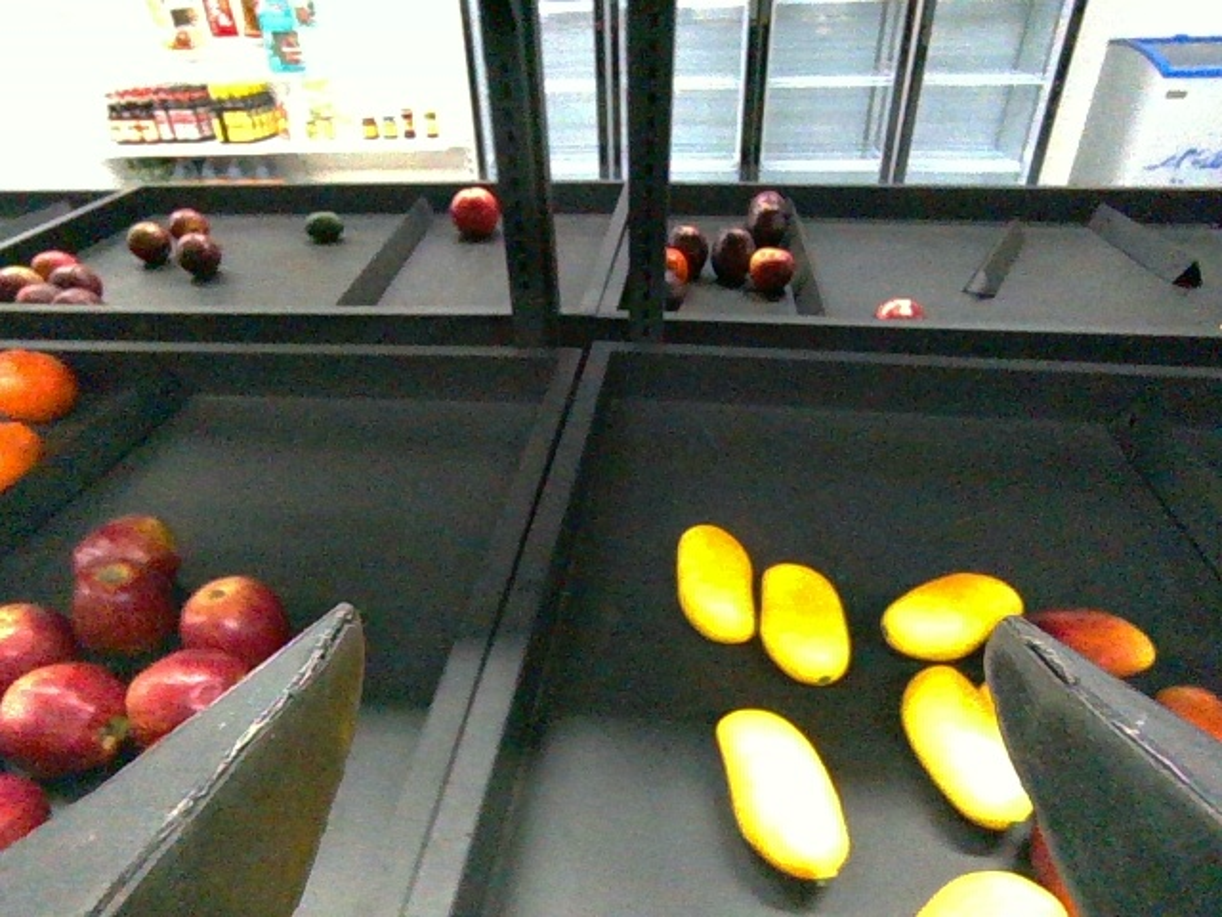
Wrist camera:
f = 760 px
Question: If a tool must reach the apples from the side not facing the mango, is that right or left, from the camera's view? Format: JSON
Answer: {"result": "left"}

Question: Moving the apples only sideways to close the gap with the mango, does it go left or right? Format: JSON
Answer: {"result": "right"}

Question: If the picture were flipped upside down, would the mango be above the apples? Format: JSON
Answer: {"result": "yes"}

